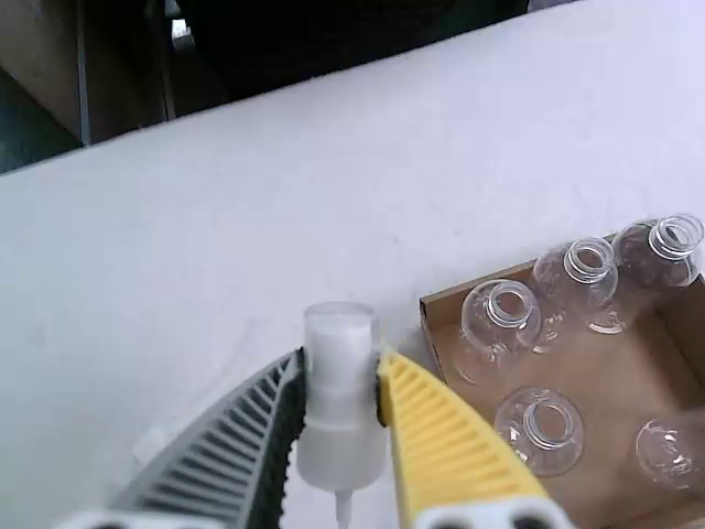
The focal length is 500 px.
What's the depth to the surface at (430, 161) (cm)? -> 39.4cm
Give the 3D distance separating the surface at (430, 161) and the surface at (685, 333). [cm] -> 20.9cm
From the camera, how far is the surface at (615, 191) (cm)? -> 36.7cm
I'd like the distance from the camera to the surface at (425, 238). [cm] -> 37.1cm
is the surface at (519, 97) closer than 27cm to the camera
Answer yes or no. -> no
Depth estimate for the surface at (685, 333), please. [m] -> 0.310m
